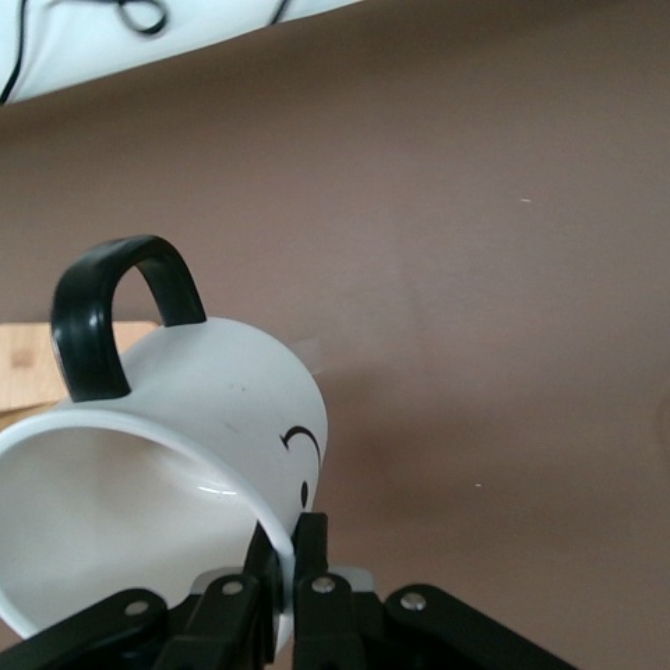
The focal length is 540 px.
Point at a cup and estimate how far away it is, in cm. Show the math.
Pixel: (184, 443)
Opposite edges: (43, 413), (291, 535)
Size in pixels = √((291 − 43)² + (535 − 413)²) = 276 px
True size ≈ 6.7 cm
Distance = focal length × true size / size in pixels = 540 × 6.7 / 276 = 13.1 cm
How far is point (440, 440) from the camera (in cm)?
43.5
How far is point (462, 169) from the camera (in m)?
0.436
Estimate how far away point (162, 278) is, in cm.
16.6
